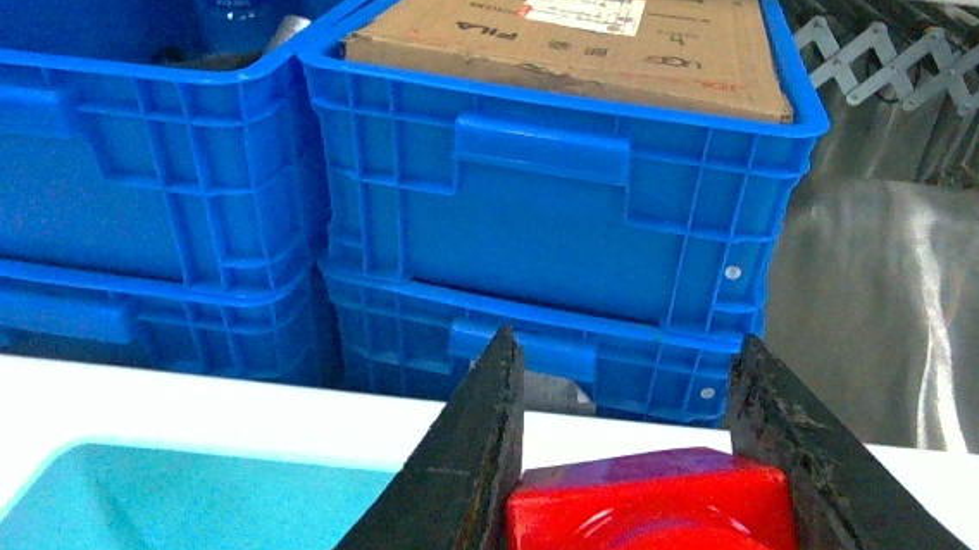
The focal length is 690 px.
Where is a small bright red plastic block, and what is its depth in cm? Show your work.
Pixel: (679, 519)
Edge pixels: (507, 520), (791, 520)
Apparent size = 791 - 507 = 284 px
Actual size ~ 3.2 cm
Distance from the camera = focal length * actual size / apparent size = 690 * 3.2 / 284 = 7.8 cm
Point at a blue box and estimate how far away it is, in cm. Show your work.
Pixel: (595, 206)
Edge pixels: (333, 220), (811, 150)
Apparent size = sqrt((811 - 333)**2 + (220 - 150)**2) = 483 px
Actual size ~ 30.9 cm
Distance from the camera = focal length * actual size / apparent size = 690 * 30.9 / 483 = 44.1 cm
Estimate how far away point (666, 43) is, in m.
0.534
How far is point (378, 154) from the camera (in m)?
0.435
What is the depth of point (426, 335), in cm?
49.9
